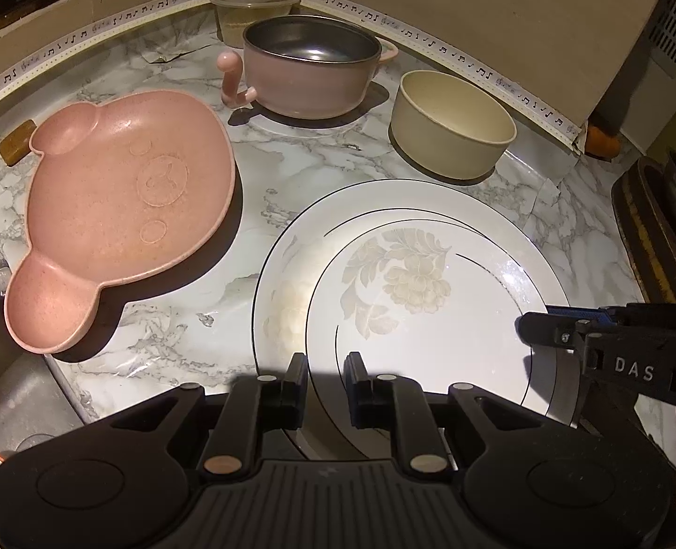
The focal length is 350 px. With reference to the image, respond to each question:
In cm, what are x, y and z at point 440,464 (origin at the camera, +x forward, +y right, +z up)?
(5.9, 2.0, -3.7)

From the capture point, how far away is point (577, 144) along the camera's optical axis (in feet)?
0.963

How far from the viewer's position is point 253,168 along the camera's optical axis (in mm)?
259

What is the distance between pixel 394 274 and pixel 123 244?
0.176 m

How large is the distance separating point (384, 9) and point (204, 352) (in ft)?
1.332

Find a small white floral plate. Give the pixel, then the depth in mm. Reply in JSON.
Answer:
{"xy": [424, 312], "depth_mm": 196}

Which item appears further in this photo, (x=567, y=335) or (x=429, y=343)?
(x=429, y=343)

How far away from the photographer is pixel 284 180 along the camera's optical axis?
10.12 inches

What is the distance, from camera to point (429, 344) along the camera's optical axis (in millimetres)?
188

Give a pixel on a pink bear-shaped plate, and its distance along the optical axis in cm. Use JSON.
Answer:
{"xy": [119, 219], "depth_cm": 21.1}

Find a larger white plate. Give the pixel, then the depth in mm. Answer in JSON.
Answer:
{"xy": [284, 266], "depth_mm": 180}

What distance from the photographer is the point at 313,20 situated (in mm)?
288

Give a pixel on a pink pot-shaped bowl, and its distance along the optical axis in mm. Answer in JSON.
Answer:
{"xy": [312, 78], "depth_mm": 242}

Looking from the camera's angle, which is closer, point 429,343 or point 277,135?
point 429,343

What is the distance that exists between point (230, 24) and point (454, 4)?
0.868 feet

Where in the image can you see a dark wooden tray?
(649, 228)

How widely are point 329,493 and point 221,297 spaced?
6.54 inches

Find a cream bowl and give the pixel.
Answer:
(452,125)

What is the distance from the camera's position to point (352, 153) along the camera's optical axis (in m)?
0.287

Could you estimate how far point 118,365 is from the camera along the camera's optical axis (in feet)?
0.549

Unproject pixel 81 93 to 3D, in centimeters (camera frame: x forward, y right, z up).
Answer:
(28.1, -29.4, 21.1)

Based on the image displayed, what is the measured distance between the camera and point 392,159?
0.961 feet

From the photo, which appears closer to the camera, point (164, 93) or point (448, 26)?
point (164, 93)
